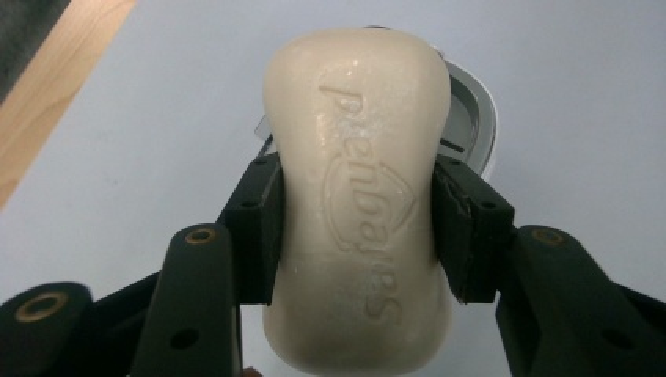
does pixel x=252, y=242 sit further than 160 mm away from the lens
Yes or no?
No.
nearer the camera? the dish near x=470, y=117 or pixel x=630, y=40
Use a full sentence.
Comparing the dish near x=470, y=117 with pixel x=630, y=40, the nearer to the camera is the dish near x=470, y=117.
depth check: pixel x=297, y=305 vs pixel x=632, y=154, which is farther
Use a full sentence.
Of pixel x=297, y=305 and pixel x=632, y=154, the one with the larger depth is pixel x=632, y=154.
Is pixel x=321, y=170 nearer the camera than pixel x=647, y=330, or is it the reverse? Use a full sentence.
For pixel x=321, y=170 versus pixel x=647, y=330, closer to the camera is pixel x=647, y=330.
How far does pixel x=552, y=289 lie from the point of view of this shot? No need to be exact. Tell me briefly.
Along the camera's viewing axis, pixel x=552, y=289 is 58 mm out.
